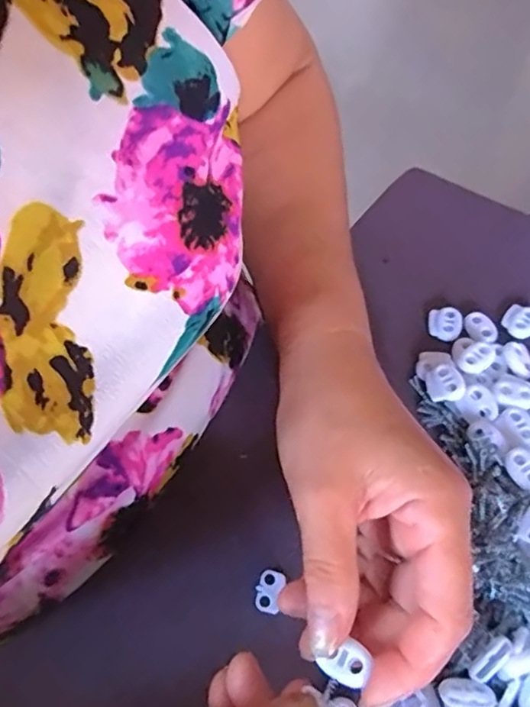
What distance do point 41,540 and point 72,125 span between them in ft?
0.539

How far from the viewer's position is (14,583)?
246mm

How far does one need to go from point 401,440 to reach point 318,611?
2.78 inches

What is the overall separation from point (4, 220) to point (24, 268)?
0.016 m

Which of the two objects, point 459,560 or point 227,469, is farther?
point 227,469

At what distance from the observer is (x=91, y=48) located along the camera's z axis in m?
0.170

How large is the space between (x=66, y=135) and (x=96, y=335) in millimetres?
64

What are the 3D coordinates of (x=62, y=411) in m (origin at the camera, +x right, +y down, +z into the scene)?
(-0.068, 0.019, 0.189)

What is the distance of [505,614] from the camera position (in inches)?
9.83

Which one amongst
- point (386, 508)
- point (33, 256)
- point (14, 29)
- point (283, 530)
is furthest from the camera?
point (283, 530)

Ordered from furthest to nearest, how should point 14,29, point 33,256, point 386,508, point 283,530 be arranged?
point 283,530, point 386,508, point 33,256, point 14,29

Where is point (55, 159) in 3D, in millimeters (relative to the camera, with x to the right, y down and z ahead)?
(-66, -61, 177)

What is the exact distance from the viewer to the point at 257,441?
0.312 metres

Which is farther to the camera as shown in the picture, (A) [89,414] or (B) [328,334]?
(B) [328,334]

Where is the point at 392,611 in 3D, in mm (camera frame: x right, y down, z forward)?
(50, 100, 220)

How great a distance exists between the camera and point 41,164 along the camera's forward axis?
176 millimetres

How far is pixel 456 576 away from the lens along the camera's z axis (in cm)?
19.6

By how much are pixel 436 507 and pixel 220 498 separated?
13.0 centimetres

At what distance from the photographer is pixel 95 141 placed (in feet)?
0.591

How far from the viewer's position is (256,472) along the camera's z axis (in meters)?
0.302

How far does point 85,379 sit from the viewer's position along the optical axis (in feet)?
0.632

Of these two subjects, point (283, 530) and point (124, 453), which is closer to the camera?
point (124, 453)

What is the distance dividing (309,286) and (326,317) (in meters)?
0.017
